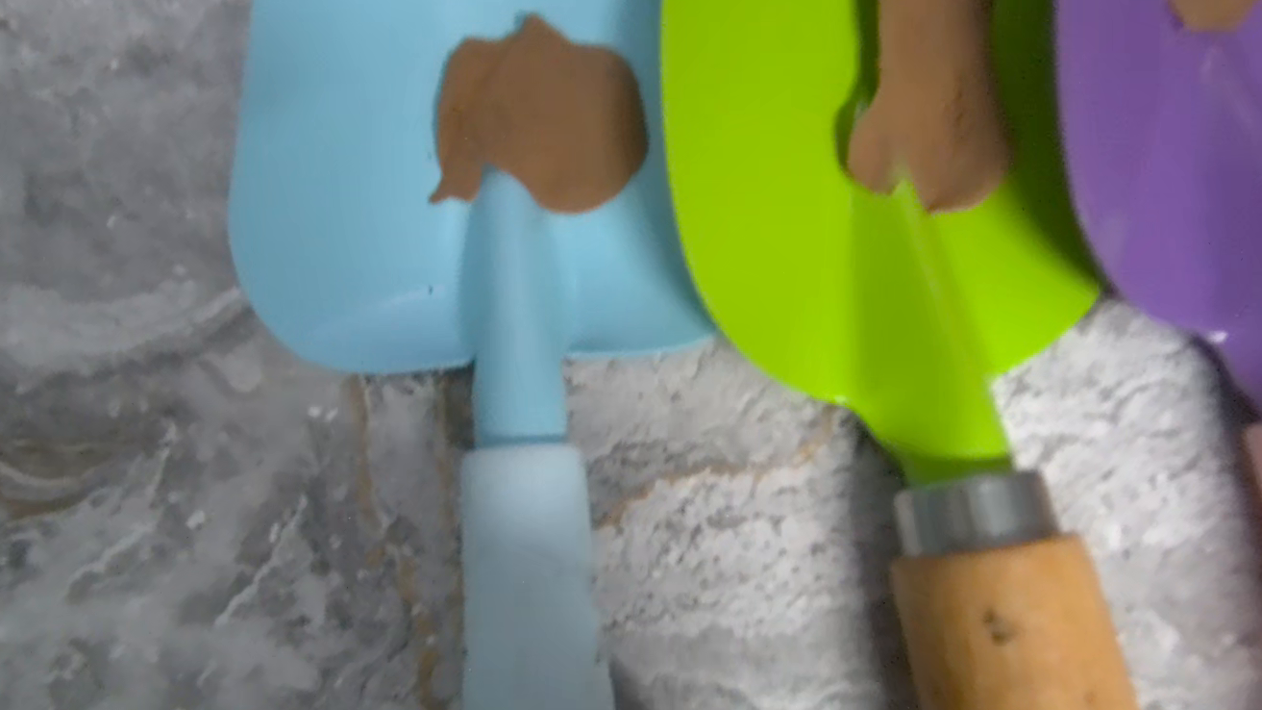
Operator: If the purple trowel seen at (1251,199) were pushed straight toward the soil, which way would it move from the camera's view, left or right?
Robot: left
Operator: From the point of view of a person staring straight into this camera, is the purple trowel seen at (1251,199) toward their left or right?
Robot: left
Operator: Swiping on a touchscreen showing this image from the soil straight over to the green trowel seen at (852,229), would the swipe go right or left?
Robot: right
